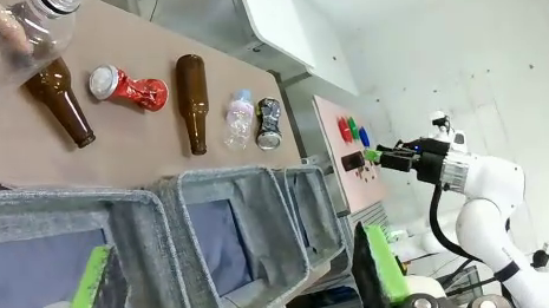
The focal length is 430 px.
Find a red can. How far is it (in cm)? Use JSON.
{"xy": [109, 82], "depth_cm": 56.9}
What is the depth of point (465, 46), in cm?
306.3
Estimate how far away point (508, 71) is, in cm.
287.5
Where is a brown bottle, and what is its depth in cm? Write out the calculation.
Position in the image: (190, 67)
Endpoints: (178, 106), (208, 103)
Apparent size = √((208 − 178)² + (106 − 103)²) = 30 px
Actual size ≈ 5.2 cm
Depth = focal length × actual size ÷ apparent size = 430 × 5.2 ÷ 30 = 74.5 cm
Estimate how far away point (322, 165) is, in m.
2.13
